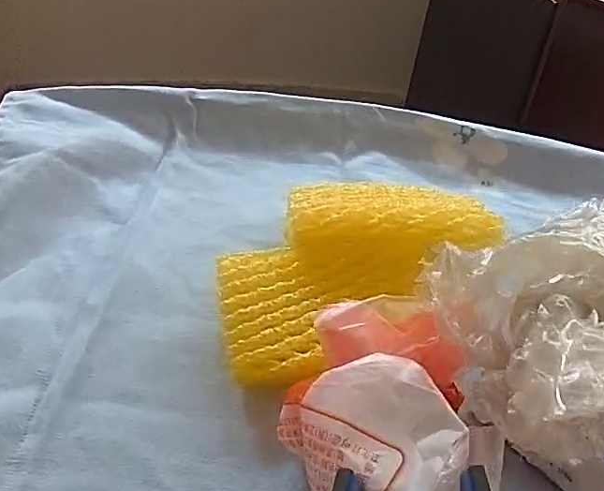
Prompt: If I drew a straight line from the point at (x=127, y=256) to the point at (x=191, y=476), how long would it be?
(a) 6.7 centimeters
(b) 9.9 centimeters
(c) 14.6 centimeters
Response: b

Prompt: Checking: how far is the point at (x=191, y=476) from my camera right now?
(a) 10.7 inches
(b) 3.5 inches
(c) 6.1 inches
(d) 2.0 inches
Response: c

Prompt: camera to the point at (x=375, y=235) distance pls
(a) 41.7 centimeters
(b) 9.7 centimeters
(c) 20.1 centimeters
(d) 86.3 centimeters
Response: c

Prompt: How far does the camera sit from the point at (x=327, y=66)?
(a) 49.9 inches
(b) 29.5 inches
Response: a

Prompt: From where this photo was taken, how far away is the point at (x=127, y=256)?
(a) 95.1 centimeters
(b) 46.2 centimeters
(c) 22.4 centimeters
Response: c

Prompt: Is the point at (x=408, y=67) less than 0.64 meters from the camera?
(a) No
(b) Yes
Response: a

